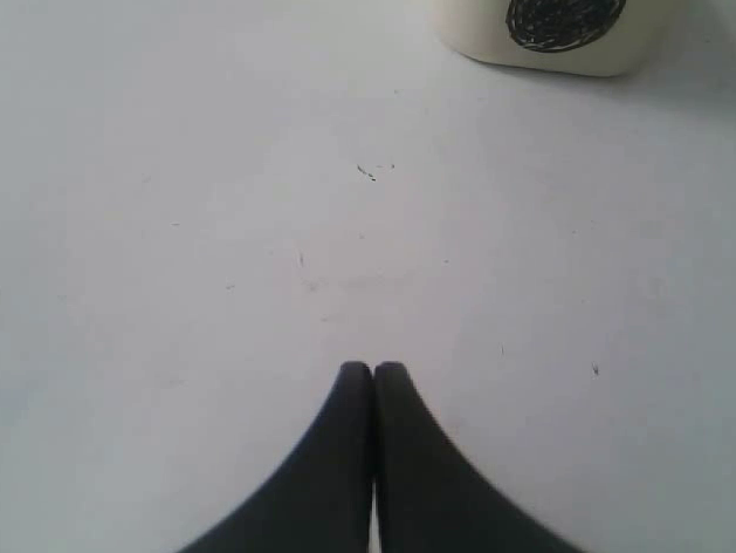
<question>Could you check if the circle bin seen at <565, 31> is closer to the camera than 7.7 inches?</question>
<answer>no</answer>
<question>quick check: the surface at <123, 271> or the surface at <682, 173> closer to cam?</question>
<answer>The surface at <123, 271> is closer to the camera.</answer>
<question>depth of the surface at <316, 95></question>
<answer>13.8 inches.</answer>
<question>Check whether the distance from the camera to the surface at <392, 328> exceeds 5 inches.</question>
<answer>yes</answer>
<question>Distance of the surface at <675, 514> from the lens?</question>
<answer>8.9 inches from the camera.</answer>
